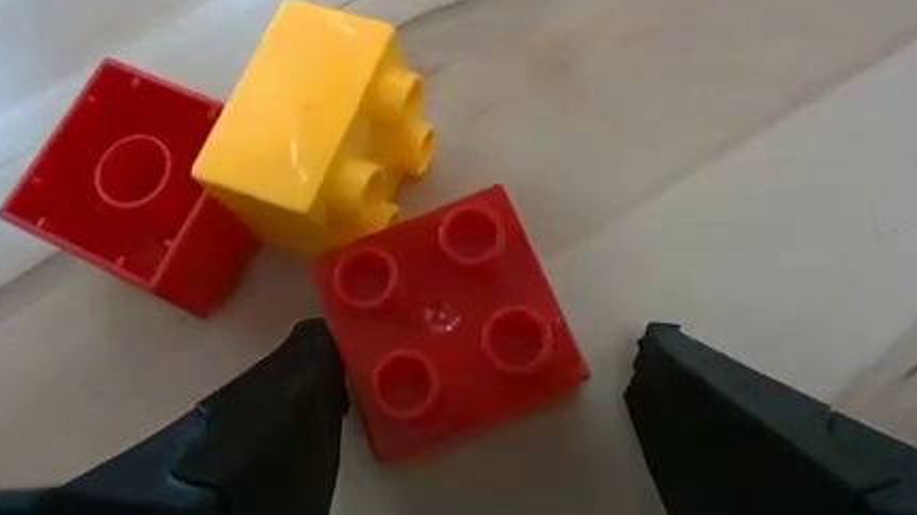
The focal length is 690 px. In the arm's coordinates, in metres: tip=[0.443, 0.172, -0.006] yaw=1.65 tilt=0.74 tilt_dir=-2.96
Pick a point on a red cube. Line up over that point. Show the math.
Red cube: at (451, 330)
Where the gripper would land: (494, 351)
Offset right in the image ≈ -0.006 m
Offset up in the image ≈ -0.001 m
Image right, in the arm's axes = (cos(yaw), sin(yaw)) = (cos(1.65), sin(1.65)) = (-0.079, 0.997)
Image up, in the arm's axes = (-sin(yaw), cos(yaw)) = (-0.997, -0.079)
Move = offset right × image right + offset up × image up = -0.006 × (-0.079, 0.997) + (-0.001) × (-0.997, -0.079) = (0.001, -0.006) m
Target = tip + move = (0.443, 0.172) + (0.001, -0.006) = (0.444, 0.166) m
Distance to move = √(0.001² + (-0.006)²) = 0.006 m
Lined up to begin with (within 0.02 m)? 0.006 < 0.02, so yes
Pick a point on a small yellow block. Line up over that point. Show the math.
Small yellow block: at (320, 140)
Where the gripper would land: (494, 351)
Offset right in the image ≈ -0.021 m
Offset up in the image ≈ 0.022 m
Image right, in the arm's axes = (cos(yaw), sin(yaw)) = (cos(1.65), sin(1.65)) = (-0.079, 0.997)
Image up, in the arm's axes = (-sin(yaw), cos(yaw)) = (-0.997, -0.079)
Move = offset right × image right + offset up × image up = -0.021 × (-0.079, 0.997) + 0.022 × (-0.997, -0.079) = (-0.020, -0.023) m
Target = tip + move = (0.443, 0.172) + (-0.020, -0.023) = (0.423, 0.149) m
Distance to move = √((-0.020)² + (-0.023)²) = 0.030 m
Lined up to begin with (within 0.02 m)? 0.030 ≥ 0.02, so no
